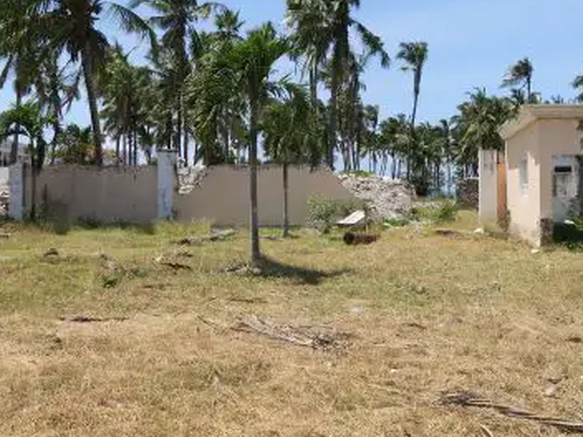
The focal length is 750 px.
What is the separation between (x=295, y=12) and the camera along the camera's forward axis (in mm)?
28723

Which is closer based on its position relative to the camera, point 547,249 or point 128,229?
point 547,249

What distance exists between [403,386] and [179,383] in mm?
1742

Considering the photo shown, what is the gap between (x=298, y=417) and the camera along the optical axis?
523 centimetres

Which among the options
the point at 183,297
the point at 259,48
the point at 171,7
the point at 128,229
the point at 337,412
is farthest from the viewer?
the point at 171,7

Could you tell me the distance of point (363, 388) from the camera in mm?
5895

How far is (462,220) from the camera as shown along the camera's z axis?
82.2 ft

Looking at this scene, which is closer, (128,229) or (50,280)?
(50,280)

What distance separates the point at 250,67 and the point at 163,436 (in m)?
8.52

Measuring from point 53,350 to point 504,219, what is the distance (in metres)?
17.0

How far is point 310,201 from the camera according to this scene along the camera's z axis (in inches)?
910

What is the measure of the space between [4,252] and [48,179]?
988cm

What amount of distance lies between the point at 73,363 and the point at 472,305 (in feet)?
17.4

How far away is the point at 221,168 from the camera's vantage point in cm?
2443

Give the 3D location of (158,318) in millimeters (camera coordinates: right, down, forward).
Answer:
(-1544, 1147, 8738)

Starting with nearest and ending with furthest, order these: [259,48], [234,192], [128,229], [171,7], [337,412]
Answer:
[337,412] → [259,48] → [128,229] → [234,192] → [171,7]

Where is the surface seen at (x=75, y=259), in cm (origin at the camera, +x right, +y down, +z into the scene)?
(-378, 70, 1308)

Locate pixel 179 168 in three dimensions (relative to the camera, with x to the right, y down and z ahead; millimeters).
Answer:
(-3980, -1810, 26506)

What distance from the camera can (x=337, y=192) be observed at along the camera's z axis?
988 inches

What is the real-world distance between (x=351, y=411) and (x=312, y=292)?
5419mm

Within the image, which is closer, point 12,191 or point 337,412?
point 337,412

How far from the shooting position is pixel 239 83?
40.9ft

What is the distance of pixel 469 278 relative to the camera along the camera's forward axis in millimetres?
11976
